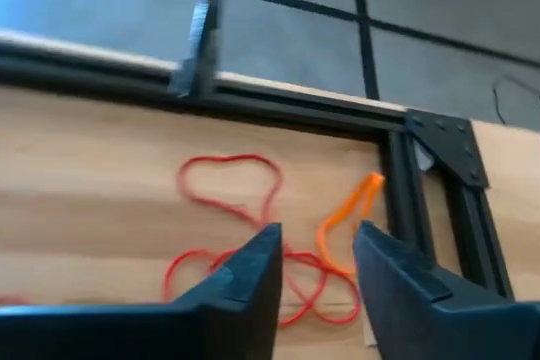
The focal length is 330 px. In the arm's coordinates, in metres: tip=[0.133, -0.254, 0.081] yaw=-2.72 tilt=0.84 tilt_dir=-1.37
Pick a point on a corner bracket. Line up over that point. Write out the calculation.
Corner bracket: at (447, 150)
Spot straight below the gripper: (272, 278)
Gap right in the picture ≈ 0.128 m
Gap up in the picture ≈ 0.096 m
Picture right, in the arm's axes = (cos(yaw), sin(yaw)) = (cos(-2.72), sin(-2.72)) = (-0.912, -0.409)
Picture up, in the arm's axes = (-sin(yaw), cos(yaw)) = (0.409, -0.912)
Move = gap right · picture right + gap up · picture up = 0.128 · (-0.912, -0.409) + 0.096 · (0.409, -0.912) = (-0.077, -0.140) m
Goal = tip + move = (0.133, -0.254) + (-0.077, -0.140) = (0.056, -0.394) m
Length of the move = √((-0.077)² + (-0.140)²) = 0.160 m
Already lined up (within 0.02 m)? 0.160 ≥ 0.02, so no
